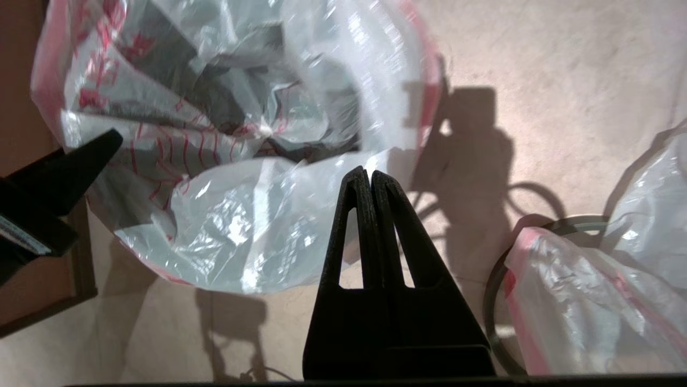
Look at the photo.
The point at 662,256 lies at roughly 335mm from the camera.
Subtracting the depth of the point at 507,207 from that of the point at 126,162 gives -185mm.
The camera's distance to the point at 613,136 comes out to 388mm.
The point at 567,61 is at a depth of 388mm.
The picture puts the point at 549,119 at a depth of 405mm.
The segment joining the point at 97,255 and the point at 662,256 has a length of 918mm.
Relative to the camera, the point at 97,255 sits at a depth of 717mm.
